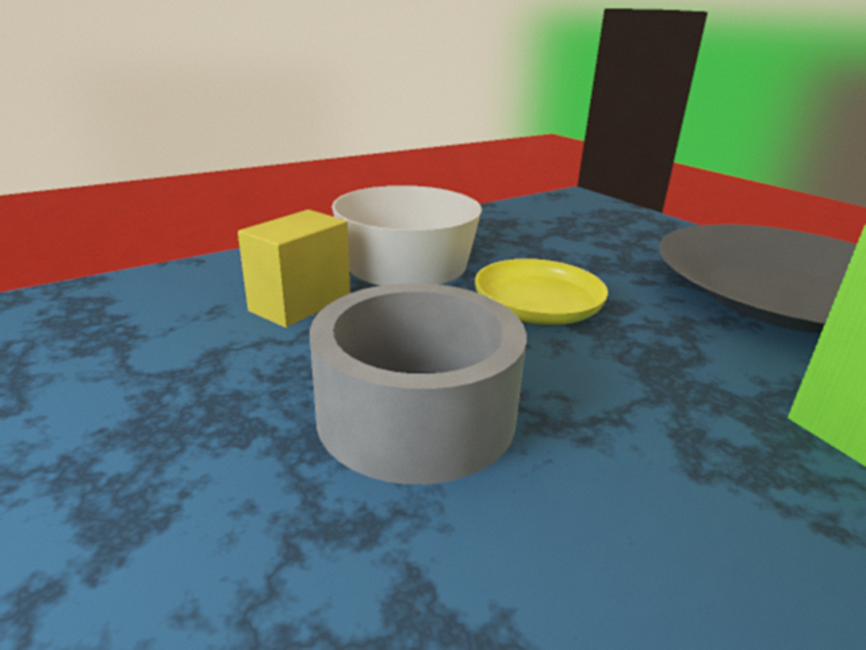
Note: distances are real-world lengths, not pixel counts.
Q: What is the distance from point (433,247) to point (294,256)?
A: ~9.9 centimetres
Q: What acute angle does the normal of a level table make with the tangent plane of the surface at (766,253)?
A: ~64°
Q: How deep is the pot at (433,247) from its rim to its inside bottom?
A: ~4.0 centimetres
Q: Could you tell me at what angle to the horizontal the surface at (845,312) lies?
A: ~90°
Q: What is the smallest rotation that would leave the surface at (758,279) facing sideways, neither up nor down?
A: ~90°
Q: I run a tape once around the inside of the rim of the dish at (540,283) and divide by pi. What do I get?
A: ~8.5 centimetres
